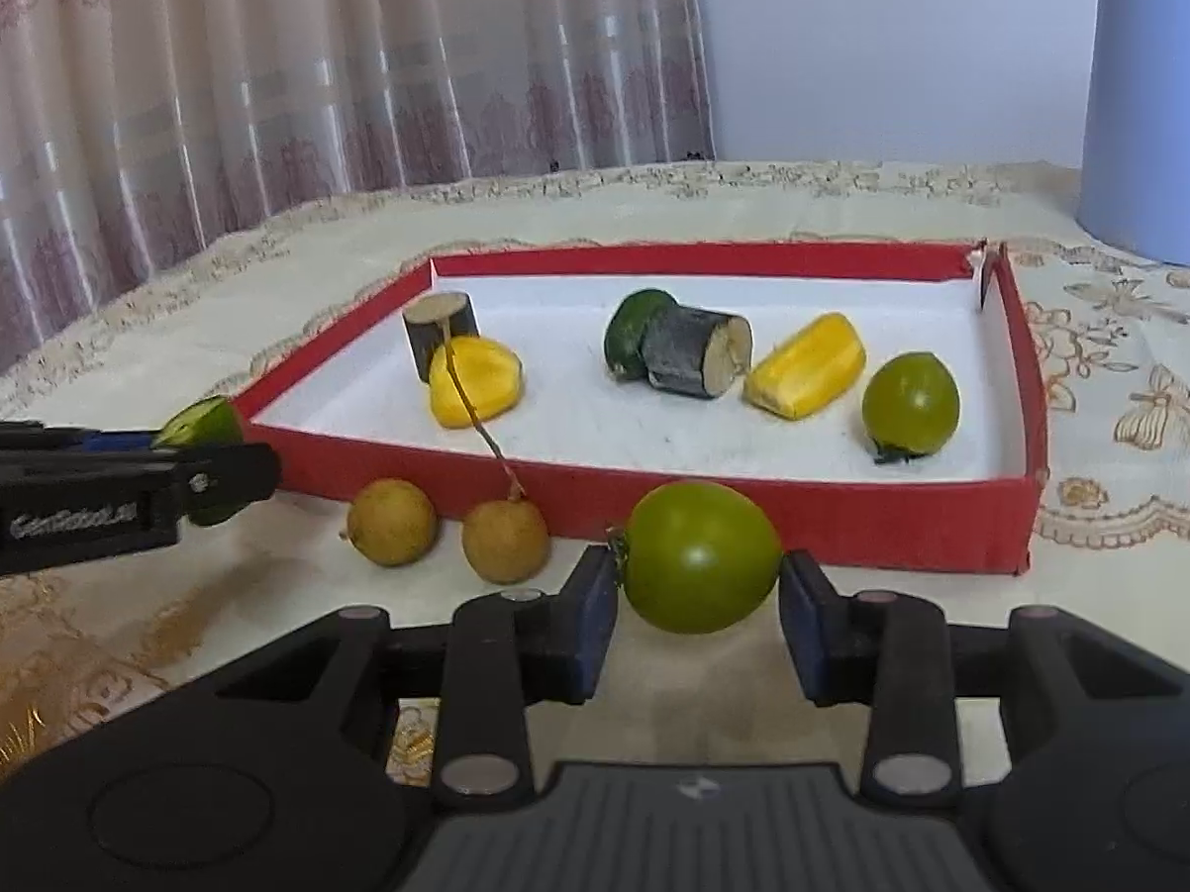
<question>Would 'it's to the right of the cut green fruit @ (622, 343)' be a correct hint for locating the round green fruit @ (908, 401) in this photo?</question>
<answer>yes</answer>
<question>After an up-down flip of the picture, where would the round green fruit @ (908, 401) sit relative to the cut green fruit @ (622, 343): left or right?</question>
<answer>right</answer>
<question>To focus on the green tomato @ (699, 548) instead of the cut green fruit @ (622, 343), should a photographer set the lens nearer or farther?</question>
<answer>nearer</answer>
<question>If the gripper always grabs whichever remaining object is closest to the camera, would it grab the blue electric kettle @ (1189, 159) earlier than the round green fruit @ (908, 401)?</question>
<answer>no</answer>
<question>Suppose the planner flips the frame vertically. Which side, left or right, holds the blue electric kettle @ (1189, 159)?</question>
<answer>right</answer>
